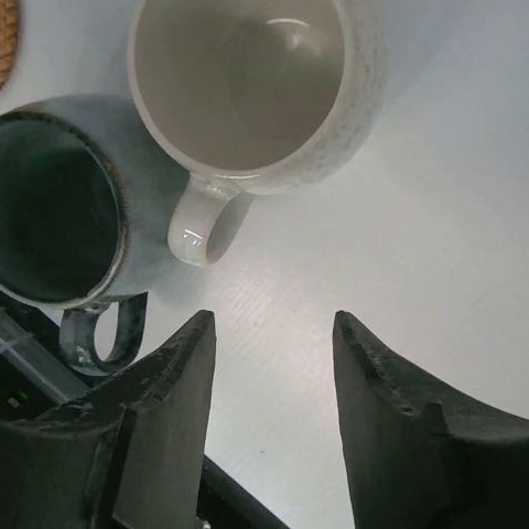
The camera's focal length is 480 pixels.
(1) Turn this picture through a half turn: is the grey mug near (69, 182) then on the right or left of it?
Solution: right
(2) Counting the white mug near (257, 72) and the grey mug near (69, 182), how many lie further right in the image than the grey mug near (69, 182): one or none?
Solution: one
